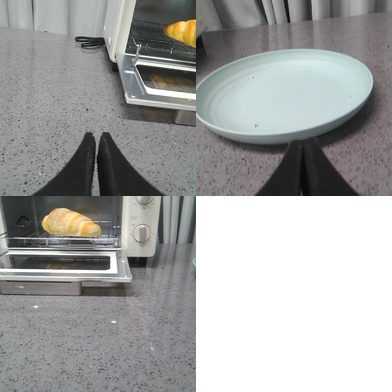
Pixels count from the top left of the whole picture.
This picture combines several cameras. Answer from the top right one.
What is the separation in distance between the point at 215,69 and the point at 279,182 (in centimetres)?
36.2

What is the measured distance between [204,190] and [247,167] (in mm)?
35

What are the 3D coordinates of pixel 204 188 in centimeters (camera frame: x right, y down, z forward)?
(-6.8, 6.9, 20.4)

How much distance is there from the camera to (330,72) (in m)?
0.345

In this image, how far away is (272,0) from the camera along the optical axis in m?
0.624

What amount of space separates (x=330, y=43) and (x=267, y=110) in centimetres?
23.8

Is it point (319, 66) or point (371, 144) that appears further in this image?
point (319, 66)

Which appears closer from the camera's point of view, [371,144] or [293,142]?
[293,142]

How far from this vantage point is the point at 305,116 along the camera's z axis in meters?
0.266

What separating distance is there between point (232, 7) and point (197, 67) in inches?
11.27

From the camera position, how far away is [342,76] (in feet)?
1.072

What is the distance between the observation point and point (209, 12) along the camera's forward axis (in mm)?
646

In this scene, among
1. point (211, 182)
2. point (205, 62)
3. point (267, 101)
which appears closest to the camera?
point (211, 182)

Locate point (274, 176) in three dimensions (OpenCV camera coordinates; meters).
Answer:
(-0.006, 0.025, 0.083)

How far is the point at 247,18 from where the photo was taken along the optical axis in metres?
0.661

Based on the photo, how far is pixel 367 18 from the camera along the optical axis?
1.962 ft

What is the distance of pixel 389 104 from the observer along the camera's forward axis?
27.2cm

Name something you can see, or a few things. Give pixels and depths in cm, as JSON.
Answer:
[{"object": "plate", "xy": [230, 125], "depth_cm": 26.6}]
